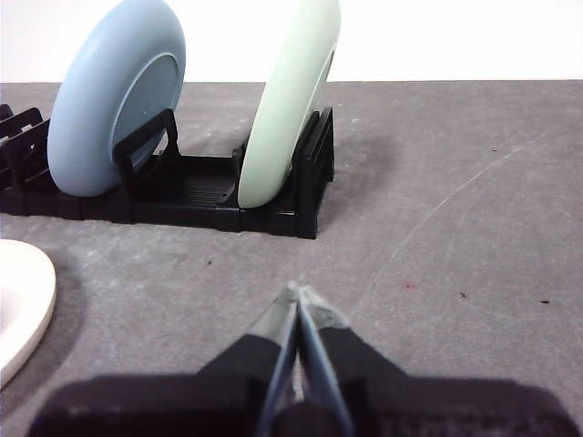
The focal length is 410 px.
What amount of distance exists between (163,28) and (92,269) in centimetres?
21.5

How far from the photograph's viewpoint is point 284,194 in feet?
1.19

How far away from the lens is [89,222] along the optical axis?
1.340 ft

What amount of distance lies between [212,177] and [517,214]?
0.31 metres

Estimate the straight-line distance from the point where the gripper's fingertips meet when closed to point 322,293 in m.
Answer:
0.17

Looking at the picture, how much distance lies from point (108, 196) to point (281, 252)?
181 mm

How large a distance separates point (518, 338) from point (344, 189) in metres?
0.22

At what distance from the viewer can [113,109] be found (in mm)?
331

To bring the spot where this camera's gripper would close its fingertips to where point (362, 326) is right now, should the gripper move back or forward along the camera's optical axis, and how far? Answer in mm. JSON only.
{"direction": "forward", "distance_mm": 143}

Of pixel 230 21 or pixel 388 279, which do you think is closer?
pixel 388 279

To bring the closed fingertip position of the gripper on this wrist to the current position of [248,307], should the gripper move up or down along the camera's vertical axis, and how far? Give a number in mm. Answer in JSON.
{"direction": "down", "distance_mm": 39}

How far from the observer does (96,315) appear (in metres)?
0.30

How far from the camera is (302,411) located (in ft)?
0.69

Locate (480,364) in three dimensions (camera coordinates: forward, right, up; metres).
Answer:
(0.246, 0.108, -0.088)

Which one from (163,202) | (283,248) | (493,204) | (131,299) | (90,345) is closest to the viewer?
(90,345)

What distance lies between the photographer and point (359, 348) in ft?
0.29

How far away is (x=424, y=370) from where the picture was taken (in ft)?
0.81

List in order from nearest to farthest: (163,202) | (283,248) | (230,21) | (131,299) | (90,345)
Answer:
(90,345)
(131,299)
(283,248)
(163,202)
(230,21)

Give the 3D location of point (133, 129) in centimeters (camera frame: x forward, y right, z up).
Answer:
(39.0, -15.6, 8.3)

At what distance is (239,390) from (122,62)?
0.33 metres

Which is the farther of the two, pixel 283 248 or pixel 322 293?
pixel 283 248

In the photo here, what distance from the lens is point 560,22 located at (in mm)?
629

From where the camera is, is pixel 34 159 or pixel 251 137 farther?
pixel 34 159

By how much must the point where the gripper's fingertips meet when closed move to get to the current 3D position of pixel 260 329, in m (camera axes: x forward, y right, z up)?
(-0.036, -0.009, -0.001)

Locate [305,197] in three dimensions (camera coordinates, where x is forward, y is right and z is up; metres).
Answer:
(0.343, 0.006, 0.017)

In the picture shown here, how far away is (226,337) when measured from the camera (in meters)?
0.28

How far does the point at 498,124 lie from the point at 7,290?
1.833 ft
